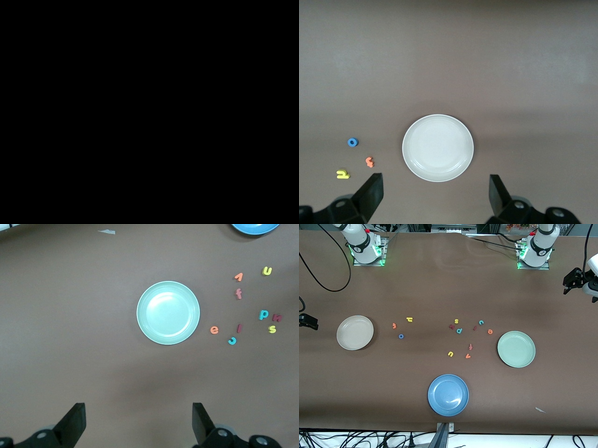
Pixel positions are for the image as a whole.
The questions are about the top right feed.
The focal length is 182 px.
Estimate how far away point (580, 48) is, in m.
0.486
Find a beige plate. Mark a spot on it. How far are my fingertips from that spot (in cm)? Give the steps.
Where the fingertips would meet: pixel (437, 178), depth ≈ 16.4 cm
Beige plate: pixel (438, 147), depth ≈ 52.3 cm
Ahead = object depth - fingertip depth = 52.3 - 16.4 = 35.9 cm
Right of the fingertips ≈ -2.1 cm
Down from the fingertips ≈ 4.1 cm
Distance = √(ahead² + right² + down²) = √(35.9² + (-2.1)² + 4.1²) = 36.2 cm
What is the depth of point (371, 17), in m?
0.457
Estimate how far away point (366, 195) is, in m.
0.120
